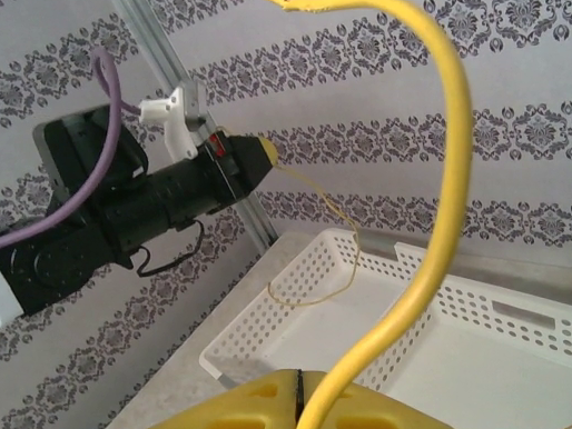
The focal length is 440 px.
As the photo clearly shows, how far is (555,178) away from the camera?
0.498 m

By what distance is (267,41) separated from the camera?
2.095ft

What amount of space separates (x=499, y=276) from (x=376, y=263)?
6.89 inches

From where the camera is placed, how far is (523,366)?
476 mm

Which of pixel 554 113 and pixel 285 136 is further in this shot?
pixel 285 136

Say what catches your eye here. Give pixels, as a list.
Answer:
- yellow cable (449, 179)

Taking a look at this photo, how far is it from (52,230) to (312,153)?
0.467m

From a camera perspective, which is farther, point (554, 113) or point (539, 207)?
point (539, 207)

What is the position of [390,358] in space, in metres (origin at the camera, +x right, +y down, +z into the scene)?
(0.127, 0.176, 0.526)

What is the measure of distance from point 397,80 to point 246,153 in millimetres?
232

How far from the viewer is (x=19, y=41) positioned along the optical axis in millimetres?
640

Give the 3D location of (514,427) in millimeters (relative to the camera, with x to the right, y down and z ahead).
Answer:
(234, 219, 431)

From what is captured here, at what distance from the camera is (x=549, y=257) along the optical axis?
569 mm

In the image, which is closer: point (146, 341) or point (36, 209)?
point (36, 209)

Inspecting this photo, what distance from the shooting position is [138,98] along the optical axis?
2.527 ft

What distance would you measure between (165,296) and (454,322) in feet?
1.720

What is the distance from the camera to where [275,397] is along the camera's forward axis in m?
0.078

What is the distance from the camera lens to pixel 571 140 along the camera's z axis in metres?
0.462
